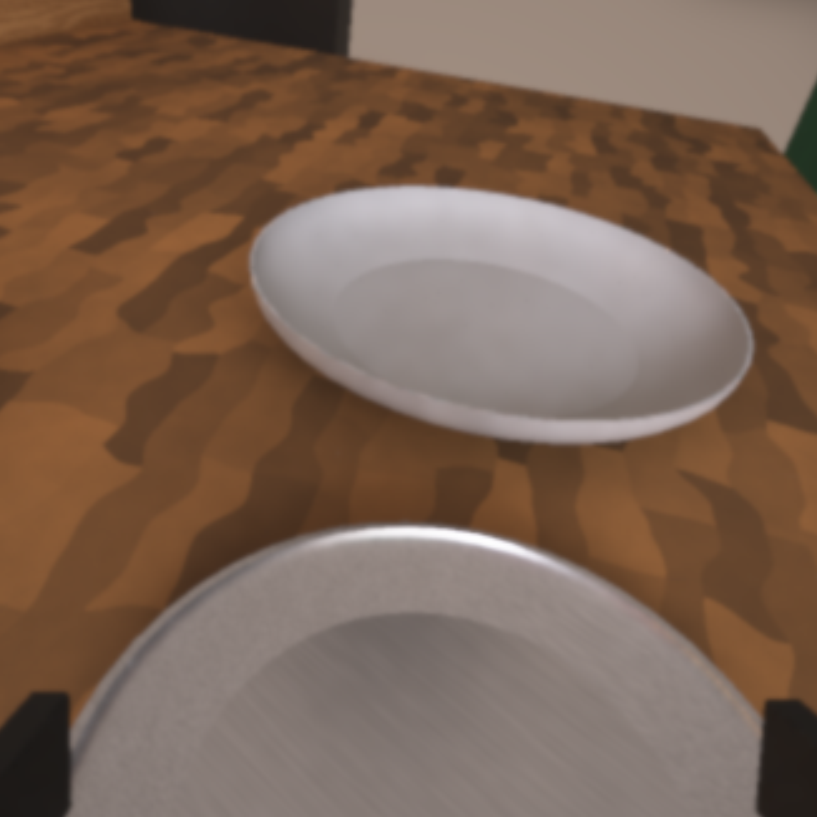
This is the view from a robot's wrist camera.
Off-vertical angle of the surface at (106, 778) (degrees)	67
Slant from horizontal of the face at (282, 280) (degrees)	31
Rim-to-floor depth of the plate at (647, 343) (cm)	3
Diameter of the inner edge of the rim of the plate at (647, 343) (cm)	25
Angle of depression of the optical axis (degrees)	36
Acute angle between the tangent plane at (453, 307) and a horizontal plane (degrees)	0
